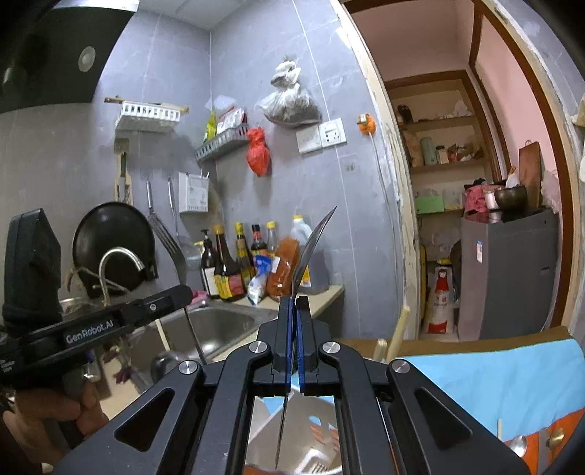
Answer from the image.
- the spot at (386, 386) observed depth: 6.1 centimetres
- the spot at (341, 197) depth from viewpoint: 68.8 centimetres
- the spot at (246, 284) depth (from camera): 79.5 centimetres
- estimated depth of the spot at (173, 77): 74.0 centimetres
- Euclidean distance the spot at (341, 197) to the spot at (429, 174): 141.9 centimetres
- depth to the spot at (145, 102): 65.1 centimetres
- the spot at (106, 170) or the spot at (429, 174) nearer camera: The spot at (106, 170)
